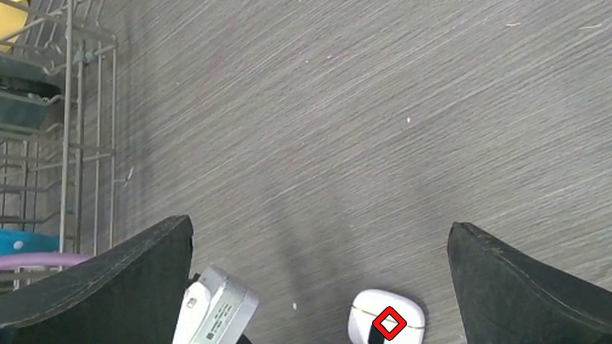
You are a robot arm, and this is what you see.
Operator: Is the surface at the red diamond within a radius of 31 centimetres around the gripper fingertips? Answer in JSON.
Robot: {"answer": true}
